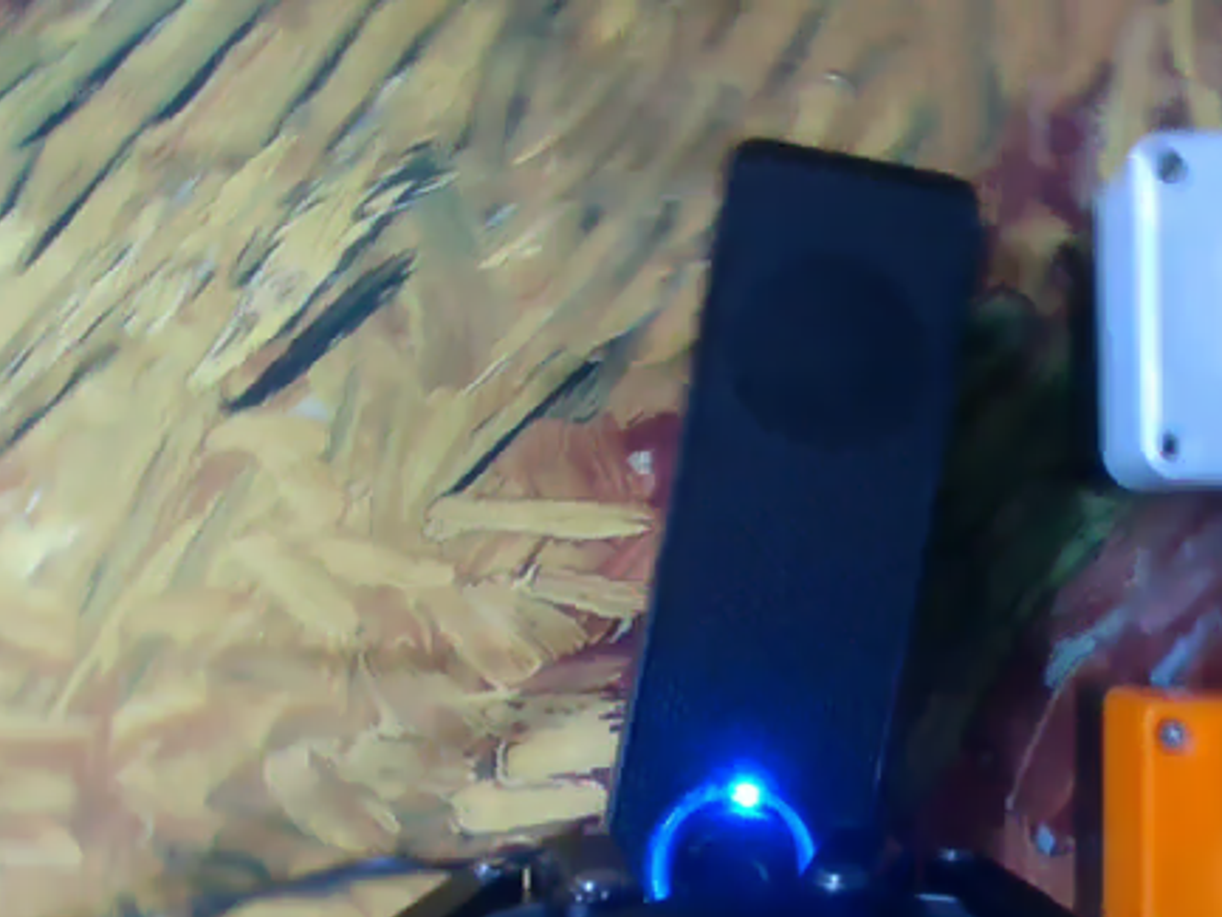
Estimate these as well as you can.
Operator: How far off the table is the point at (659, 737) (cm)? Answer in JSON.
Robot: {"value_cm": 5.7}
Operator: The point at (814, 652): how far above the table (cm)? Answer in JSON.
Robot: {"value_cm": 5.7}
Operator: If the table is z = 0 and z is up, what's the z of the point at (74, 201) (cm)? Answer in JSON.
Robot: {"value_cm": 0.0}
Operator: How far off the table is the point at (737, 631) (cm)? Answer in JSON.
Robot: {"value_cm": 5.7}
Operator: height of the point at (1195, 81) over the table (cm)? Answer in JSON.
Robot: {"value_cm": 0.0}
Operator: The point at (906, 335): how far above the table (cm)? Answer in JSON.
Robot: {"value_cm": 5.7}
